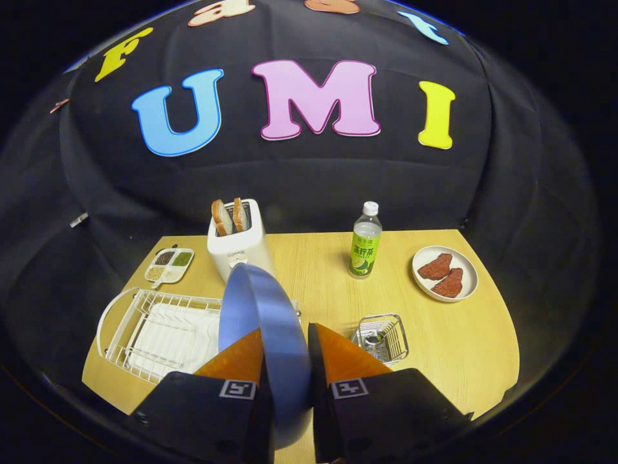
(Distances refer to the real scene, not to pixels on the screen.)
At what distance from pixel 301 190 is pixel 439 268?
48.1 centimetres

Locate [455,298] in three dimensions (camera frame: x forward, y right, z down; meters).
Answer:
(0.383, 0.347, 0.170)

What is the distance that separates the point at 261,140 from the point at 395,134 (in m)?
0.404

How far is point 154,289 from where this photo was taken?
471 millimetres

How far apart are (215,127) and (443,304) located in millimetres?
797

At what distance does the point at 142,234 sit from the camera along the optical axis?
71.3 centimetres

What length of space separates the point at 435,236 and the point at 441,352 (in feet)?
1.463

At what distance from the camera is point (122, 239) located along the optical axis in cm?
69.3

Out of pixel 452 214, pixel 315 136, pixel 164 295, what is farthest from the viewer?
pixel 452 214

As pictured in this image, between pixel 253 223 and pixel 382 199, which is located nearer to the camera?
pixel 253 223

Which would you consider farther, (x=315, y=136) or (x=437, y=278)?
(x=315, y=136)

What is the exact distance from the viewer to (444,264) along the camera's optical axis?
1.617ft

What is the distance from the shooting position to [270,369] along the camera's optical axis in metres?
0.076

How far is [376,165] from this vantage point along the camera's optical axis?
24.22 inches

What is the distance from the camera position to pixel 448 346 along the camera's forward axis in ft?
1.011

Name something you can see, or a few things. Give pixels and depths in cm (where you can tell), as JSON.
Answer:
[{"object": "blue plate", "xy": [263, 323]}, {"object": "green-labelled bottle", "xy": [365, 242], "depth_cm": 43.1}, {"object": "white toaster", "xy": [237, 242], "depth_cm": 39.6}, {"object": "small wire basket", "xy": [383, 336]}, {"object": "white wire dish rack", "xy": [147, 330]}, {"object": "wooden table", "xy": [457, 336], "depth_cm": 32.2}]

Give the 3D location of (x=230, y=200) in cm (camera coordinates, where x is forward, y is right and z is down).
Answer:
(65.2, -25.6, -12.0)

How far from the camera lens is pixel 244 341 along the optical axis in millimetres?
106
